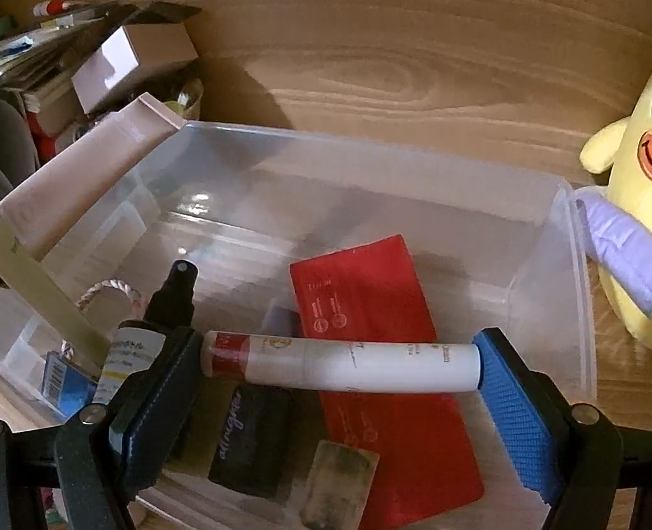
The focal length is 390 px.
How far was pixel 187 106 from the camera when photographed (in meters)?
0.246

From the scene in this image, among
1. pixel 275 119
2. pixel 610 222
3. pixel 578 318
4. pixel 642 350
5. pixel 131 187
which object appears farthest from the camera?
pixel 275 119

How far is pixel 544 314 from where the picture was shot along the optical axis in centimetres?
14.3

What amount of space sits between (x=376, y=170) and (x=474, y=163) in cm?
4.4

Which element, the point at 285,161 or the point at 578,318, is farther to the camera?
the point at 285,161

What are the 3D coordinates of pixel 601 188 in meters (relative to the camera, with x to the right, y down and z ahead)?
(0.168, -0.044, 0.193)

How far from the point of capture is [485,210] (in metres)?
0.170

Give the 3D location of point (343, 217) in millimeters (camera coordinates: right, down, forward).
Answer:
(9, -24, 203)

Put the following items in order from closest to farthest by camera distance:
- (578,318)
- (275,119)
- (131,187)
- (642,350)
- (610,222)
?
1. (578,318)
2. (610,222)
3. (642,350)
4. (131,187)
5. (275,119)

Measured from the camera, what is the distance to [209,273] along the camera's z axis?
22.2 centimetres

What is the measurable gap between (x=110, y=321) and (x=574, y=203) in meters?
0.244

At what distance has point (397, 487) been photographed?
0.136 m

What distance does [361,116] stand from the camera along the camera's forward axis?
0.272 m

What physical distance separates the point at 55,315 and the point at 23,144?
0.199 metres

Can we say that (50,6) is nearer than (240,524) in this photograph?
No

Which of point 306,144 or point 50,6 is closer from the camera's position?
point 306,144

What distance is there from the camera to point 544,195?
0.152 meters

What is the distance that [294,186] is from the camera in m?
0.197

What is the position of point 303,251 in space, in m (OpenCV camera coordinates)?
(-0.013, -0.008, 0.227)

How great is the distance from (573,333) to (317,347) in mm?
81

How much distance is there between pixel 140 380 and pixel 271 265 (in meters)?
0.140

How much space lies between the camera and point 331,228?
0.213 meters

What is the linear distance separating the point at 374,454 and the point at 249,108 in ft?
0.870
